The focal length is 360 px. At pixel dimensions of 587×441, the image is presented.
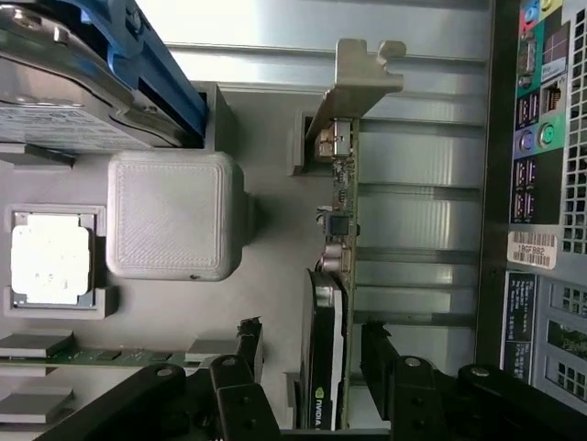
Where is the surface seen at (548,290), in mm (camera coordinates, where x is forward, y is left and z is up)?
(202, -145, -37)

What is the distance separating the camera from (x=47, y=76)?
3.55 inches

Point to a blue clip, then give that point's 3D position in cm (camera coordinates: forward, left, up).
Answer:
(138, 65), at (10.0, 4.3, 4.4)

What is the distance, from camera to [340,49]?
96 mm

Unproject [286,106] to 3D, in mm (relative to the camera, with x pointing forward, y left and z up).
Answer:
(217, 4, 71)

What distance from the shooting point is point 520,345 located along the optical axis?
209 millimetres

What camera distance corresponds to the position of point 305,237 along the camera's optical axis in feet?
0.722

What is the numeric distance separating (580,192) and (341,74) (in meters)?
0.134

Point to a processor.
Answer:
(51,257)

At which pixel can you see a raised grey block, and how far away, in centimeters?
[175, 216], 7.7 centimeters

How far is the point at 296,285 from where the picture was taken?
22.1cm

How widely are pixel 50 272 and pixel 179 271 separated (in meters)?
0.166

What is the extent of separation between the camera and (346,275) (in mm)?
143

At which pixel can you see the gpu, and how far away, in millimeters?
[336,216], 148 millimeters

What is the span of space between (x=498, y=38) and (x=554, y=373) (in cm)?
19.0

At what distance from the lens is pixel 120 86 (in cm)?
10.3

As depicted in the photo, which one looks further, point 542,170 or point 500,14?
point 500,14

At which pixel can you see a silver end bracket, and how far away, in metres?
(362, 79), 0.098 metres

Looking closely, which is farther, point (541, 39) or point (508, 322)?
point (508, 322)

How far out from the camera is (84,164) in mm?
214

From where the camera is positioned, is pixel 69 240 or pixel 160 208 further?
pixel 69 240

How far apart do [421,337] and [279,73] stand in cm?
18.8
